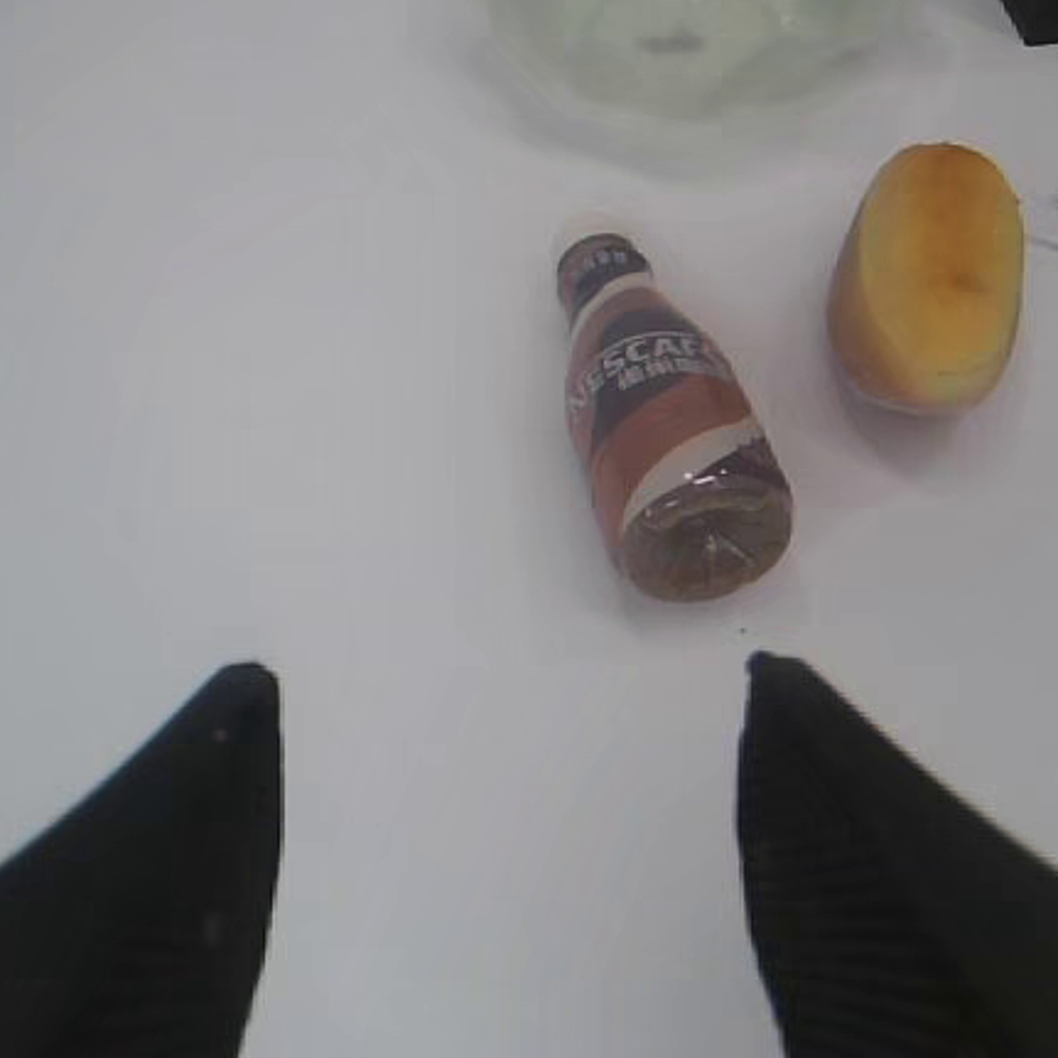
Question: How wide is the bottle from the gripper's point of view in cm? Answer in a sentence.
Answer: The bottle measures 5.6cm across.

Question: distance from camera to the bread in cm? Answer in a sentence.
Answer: The camera depth at the bread is 39.5cm.

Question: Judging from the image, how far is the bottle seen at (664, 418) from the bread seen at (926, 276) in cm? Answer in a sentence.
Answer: The distance separating the bottle and the bread is roughly 10.4cm.

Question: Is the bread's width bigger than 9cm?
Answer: No

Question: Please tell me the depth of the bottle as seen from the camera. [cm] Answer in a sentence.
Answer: The bottle lies at roughly 36.7cm from the camera.

